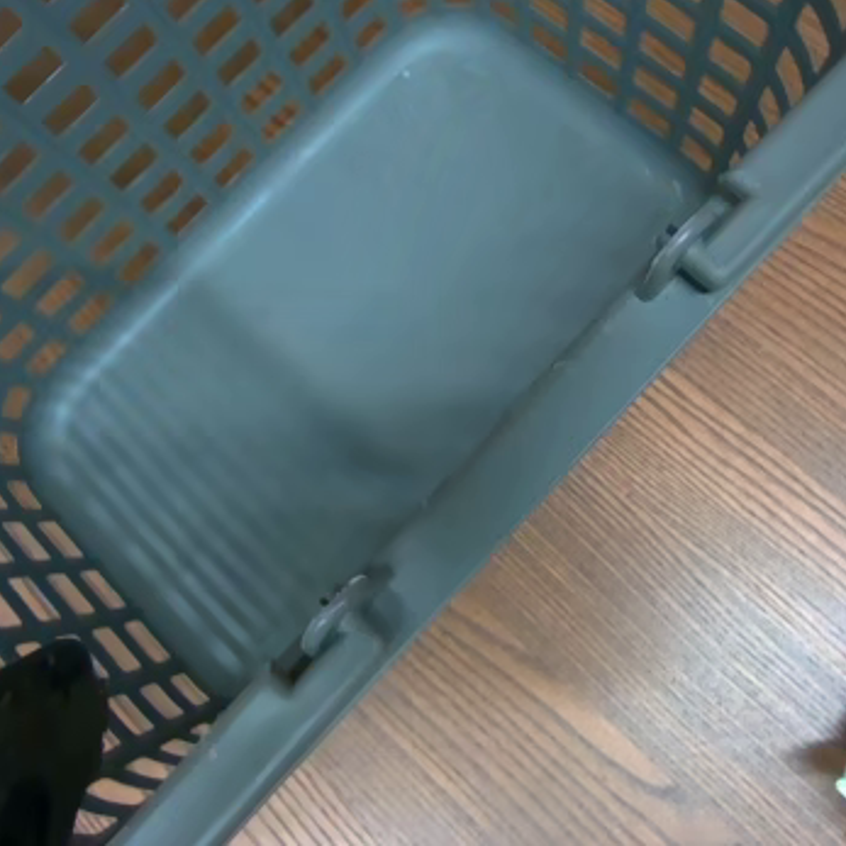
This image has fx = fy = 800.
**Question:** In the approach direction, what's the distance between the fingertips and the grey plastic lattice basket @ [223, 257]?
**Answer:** approximately 37.3 centimetres

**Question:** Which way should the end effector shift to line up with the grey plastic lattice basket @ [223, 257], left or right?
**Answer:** left

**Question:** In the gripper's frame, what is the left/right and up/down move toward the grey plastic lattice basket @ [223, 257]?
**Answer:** 15.6 centimetres to the left and 4.8 centimetres down

